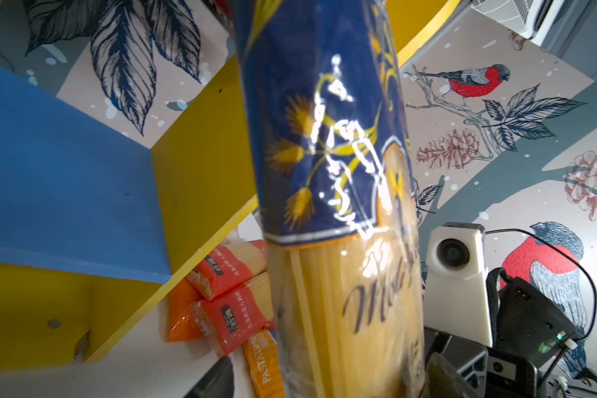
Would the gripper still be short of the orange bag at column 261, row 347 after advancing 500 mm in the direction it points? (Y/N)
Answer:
N
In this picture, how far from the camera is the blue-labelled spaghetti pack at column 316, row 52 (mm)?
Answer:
63 mm from the camera.
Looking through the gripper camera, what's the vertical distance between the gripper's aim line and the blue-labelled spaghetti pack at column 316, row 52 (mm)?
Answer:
Around 94 mm up, I think.
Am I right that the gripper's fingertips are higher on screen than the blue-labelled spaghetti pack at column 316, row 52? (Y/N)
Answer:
N.
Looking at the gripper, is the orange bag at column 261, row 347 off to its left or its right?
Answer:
Left, as far as I can tell.
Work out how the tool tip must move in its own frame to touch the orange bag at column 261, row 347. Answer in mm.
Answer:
Go 114 mm left, 295 mm down and 243 mm forward.
